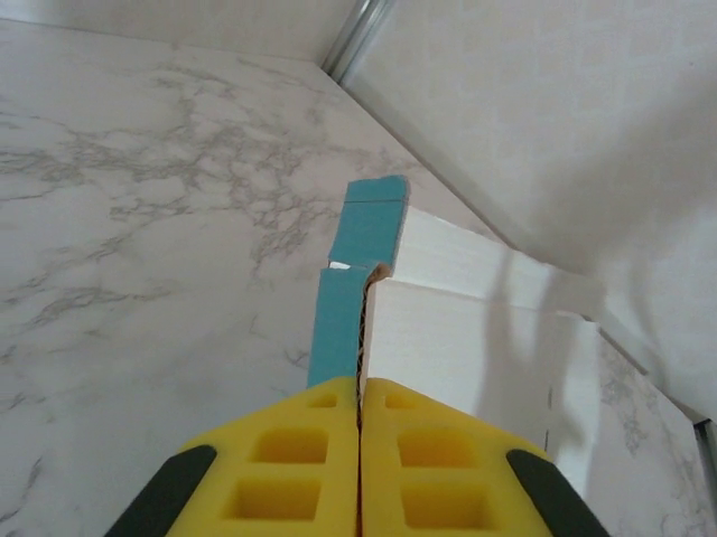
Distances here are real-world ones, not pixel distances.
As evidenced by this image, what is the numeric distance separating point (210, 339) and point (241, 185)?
0.498ft

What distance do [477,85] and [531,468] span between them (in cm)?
62.1

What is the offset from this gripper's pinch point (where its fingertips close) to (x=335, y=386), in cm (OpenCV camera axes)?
(-0.5, -0.6, -1.0)

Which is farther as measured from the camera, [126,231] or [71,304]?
[126,231]

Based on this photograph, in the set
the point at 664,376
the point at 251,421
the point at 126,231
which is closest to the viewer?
the point at 251,421

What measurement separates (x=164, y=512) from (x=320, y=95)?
0.586m

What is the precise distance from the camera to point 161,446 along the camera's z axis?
191 millimetres

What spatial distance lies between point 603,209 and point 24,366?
24.07 inches

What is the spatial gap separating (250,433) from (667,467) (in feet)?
1.690

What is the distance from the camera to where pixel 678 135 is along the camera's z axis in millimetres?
504

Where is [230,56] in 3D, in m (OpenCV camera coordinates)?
(-0.146, -0.242, 0.501)

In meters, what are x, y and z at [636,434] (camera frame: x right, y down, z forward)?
(0.284, 0.171, 0.441)

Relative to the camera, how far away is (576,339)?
0.876 ft

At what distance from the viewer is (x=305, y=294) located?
0.308 m

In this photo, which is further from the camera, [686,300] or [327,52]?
[327,52]

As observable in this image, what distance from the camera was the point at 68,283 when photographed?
0.713 ft

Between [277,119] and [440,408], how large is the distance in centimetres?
43.6

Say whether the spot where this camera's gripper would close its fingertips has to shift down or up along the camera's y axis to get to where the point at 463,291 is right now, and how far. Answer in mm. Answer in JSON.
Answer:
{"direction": "up", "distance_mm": 20}

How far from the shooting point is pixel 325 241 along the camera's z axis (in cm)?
36.3

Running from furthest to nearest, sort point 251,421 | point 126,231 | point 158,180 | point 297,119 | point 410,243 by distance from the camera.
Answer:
point 297,119, point 158,180, point 126,231, point 410,243, point 251,421

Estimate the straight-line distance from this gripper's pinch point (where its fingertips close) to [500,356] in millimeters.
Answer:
124

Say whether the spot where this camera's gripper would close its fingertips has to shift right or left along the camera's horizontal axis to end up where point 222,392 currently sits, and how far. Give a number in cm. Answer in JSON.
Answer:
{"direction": "left", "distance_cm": 7.0}

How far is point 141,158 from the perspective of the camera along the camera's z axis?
0.307 m

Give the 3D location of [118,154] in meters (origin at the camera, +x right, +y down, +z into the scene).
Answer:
(-0.162, -0.076, 0.296)

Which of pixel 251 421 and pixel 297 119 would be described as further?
pixel 297 119

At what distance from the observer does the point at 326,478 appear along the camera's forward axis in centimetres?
5.8

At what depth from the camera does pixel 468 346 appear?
0.597 ft
